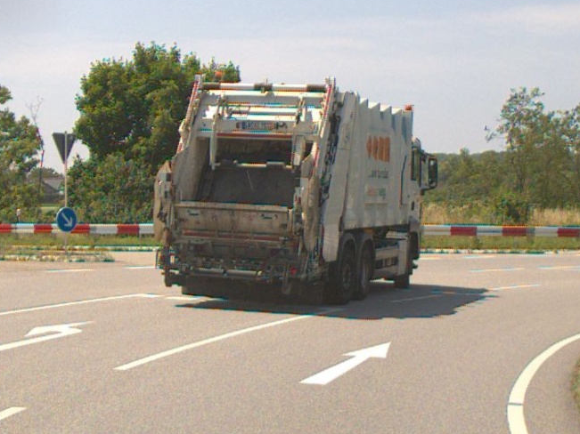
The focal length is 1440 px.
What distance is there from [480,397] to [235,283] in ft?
35.6

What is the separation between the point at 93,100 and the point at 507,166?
19.0 m

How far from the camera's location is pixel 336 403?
11998mm

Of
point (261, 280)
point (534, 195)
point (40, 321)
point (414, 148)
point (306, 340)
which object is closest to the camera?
point (306, 340)

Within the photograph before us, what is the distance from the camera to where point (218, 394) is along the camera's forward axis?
483 inches

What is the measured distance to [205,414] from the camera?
11026 mm

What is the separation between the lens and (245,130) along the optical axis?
23355 millimetres

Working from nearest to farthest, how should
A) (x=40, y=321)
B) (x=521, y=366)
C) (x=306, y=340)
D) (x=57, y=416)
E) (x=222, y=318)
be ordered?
1. (x=57, y=416)
2. (x=521, y=366)
3. (x=306, y=340)
4. (x=40, y=321)
5. (x=222, y=318)

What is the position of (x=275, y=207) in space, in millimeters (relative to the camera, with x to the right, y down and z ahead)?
(-216, -135, 22070)

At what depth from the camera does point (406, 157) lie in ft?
93.8

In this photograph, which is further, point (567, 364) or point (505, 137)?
point (505, 137)

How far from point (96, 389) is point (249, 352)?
12.8ft

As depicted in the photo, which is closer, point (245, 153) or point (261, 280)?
point (261, 280)

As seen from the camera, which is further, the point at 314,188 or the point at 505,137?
the point at 505,137

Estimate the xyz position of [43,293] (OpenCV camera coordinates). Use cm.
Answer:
(-408, 120, 2364)

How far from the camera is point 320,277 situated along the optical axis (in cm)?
2305

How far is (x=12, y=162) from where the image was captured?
67.2m

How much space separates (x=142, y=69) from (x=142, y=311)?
46499 millimetres

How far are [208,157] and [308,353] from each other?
7853 mm

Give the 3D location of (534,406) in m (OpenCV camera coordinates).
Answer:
(2.04, 1.52, 12.13)

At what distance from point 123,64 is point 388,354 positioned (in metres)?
51.3

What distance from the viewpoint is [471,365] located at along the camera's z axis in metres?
15.4

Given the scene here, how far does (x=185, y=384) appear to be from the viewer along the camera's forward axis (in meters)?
12.9
